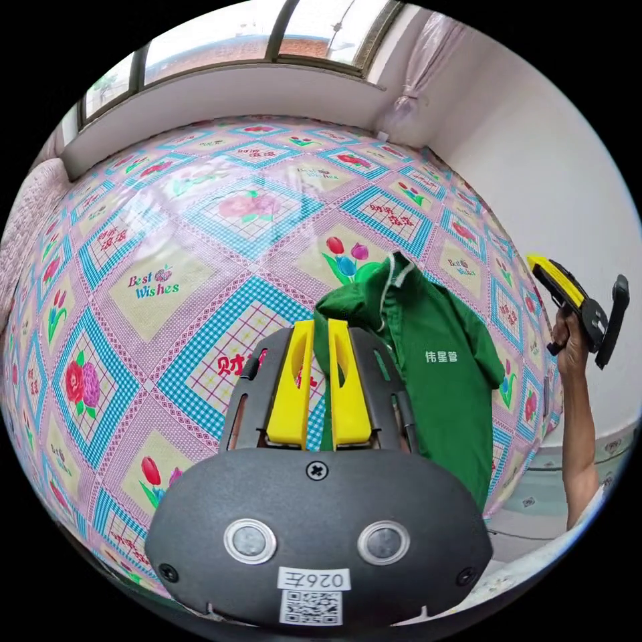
Of the spot at column 226, row 394 and the bed seen at column 200, row 220, the one sitting further away is the bed seen at column 200, row 220.
In this photo, of the spot at column 384, row 334 and the spot at column 225, row 356, the more distant one is the spot at column 384, row 334.
The distance between the lens and the green polo shirt seen at column 448, row 388 is 0.309 m.
The camera is separated from the spot at column 430, row 400 by 0.293 m.
The spot at column 414, row 293 has a depth from the camera of 0.354 m.
When the spot at column 459, row 315 and the spot at column 340, row 461 are compared by camera distance, the farther is the spot at column 459, row 315.
